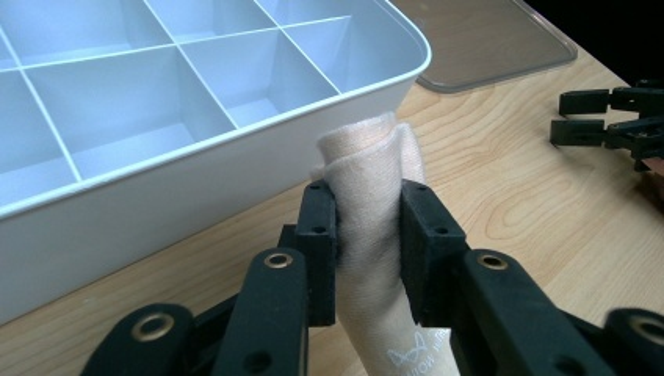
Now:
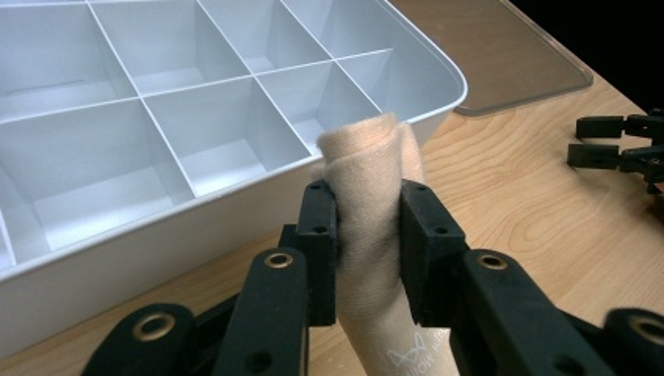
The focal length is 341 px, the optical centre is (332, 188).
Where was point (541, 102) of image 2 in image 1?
[522, 78]
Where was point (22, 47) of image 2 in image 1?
out of view
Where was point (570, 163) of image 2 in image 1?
[553, 141]
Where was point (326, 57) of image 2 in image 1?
[270, 24]
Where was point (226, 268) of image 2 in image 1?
[151, 272]
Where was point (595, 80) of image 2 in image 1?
[580, 54]
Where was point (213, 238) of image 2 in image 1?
[118, 239]
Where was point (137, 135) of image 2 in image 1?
[30, 118]
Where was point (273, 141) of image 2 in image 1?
[205, 122]
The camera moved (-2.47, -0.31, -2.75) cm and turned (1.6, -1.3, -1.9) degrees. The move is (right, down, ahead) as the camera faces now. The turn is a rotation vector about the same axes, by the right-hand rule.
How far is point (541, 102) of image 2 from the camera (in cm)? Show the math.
Match in image 1: (522, 78)
Lens distortion: small
Without the rotation = (522, 78) rotated by (-1.6, 1.3, 1.9) degrees = (534, 94)
Shift in y = 94 − 102 = -8 px, too small to triangulate
Estimated depth ≈ 40.3 cm
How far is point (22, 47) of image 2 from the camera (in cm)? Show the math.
Match in image 1: out of view, so can't triangulate
Estimated depth ≈ 18.8 cm
